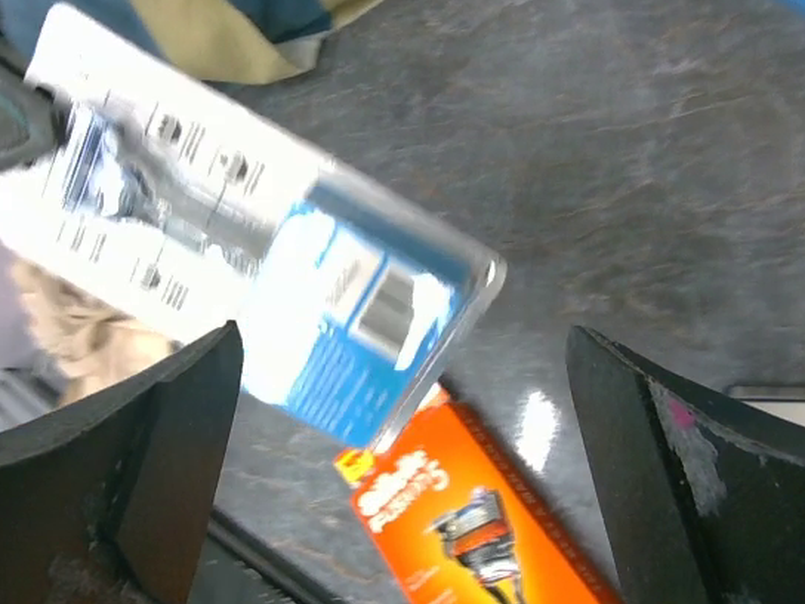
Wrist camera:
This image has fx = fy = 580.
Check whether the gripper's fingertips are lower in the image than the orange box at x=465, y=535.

no

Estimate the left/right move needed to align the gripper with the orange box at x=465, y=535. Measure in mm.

right: 34

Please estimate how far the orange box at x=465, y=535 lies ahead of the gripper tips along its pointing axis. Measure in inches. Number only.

0.7

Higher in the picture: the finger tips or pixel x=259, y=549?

the finger tips

